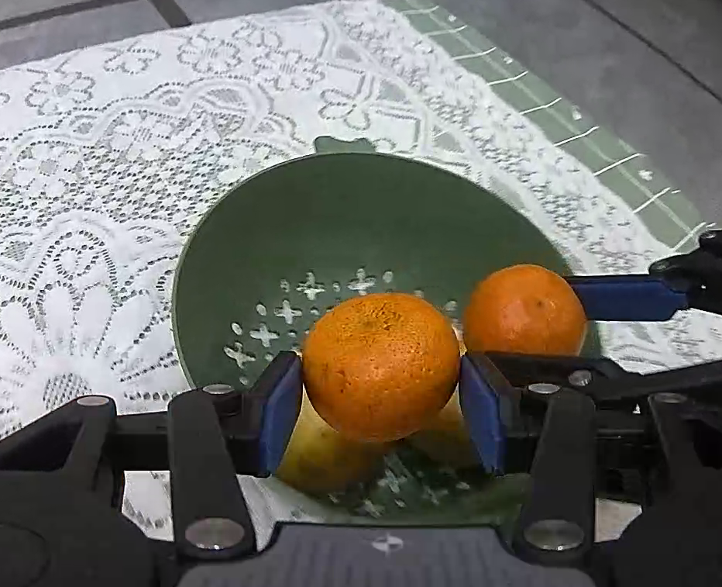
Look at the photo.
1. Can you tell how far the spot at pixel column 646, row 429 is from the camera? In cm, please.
about 9.2 cm
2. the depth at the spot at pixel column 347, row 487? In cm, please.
about 27.7 cm
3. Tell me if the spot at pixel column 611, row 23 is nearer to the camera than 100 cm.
no
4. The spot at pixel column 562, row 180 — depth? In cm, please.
about 47.3 cm
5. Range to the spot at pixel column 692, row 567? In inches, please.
about 2.0 in
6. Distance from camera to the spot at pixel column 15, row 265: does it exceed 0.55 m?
no
